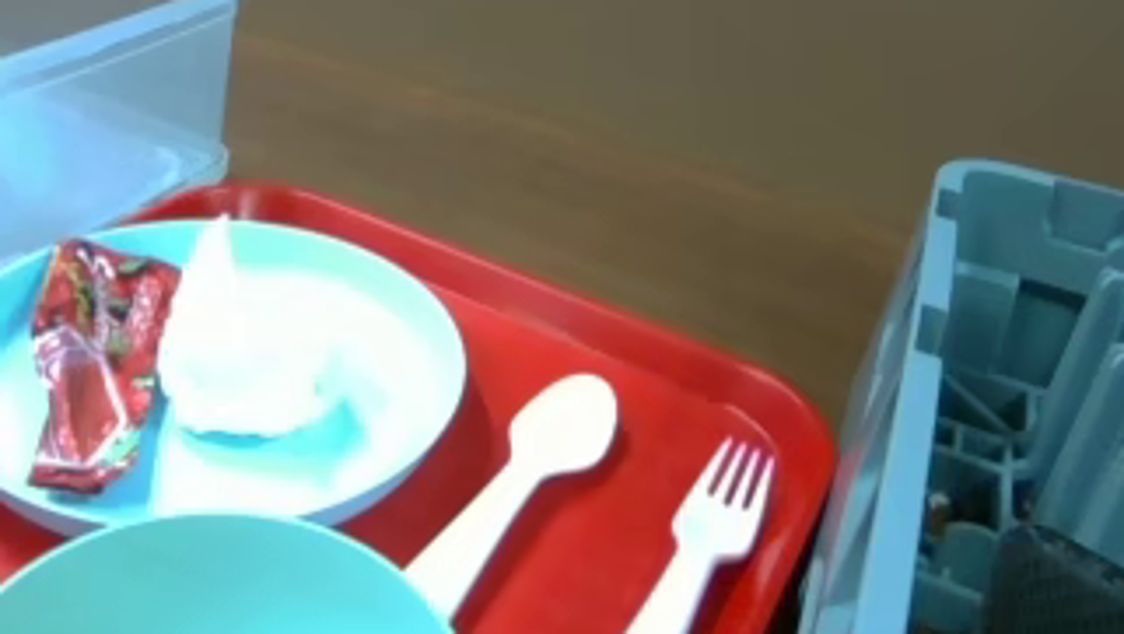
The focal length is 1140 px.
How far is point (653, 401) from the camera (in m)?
0.434
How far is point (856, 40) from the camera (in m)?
0.589
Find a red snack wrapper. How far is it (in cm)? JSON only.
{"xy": [110, 288], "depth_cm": 43.4}
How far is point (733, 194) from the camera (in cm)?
62.3
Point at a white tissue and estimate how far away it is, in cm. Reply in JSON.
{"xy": [239, 341], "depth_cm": 39.8}
